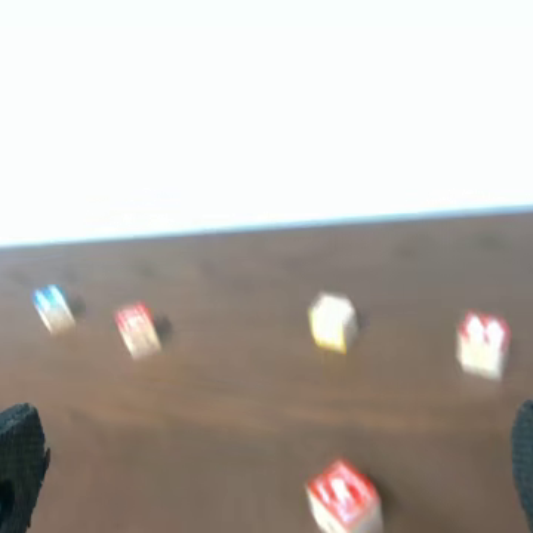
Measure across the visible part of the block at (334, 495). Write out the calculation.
Real size ≈ 3.9 cm
Edge pixels: (308, 495), (376, 495)
Apparent size = 376 - 308 = 68 px
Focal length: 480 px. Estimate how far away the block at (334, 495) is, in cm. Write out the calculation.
Depth = focal length * real size / apparent size = 480 * 3.9 / 68 = 27.5 cm
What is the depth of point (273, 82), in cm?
59.4
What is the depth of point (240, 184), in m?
0.67
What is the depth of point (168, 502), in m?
0.33
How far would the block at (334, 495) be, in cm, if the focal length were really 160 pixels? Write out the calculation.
Depth = focal length * real size / apparent size = 160 * 3.9 / 68 = 9.2 cm
